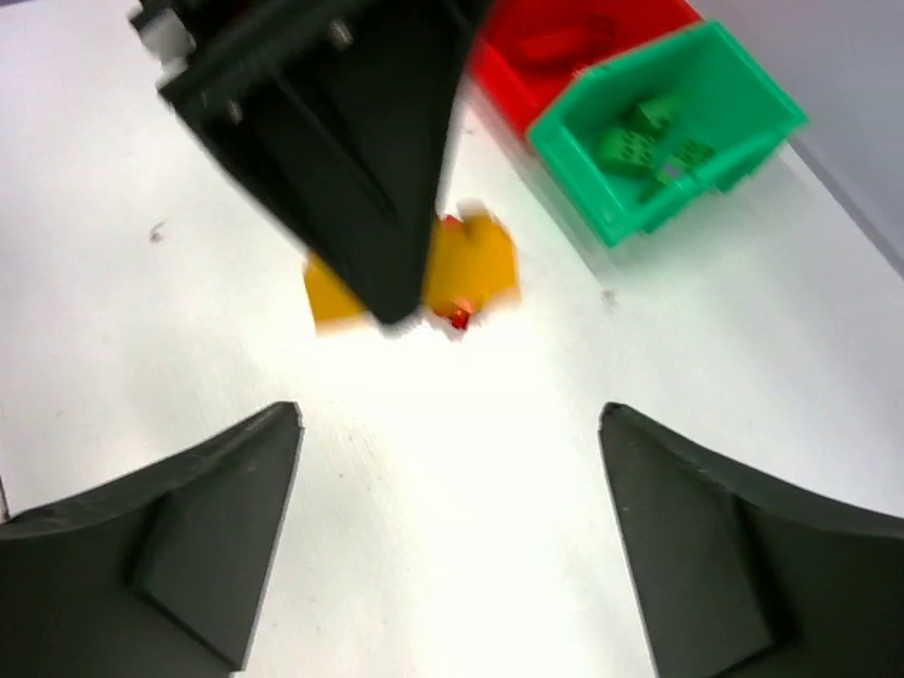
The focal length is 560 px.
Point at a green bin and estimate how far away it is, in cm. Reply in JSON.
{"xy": [736, 112], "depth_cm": 45.9}
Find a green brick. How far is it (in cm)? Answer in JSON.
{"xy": [626, 151], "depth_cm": 46.3}
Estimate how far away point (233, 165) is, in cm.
12.7
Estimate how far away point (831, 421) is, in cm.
42.3
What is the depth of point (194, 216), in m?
0.435
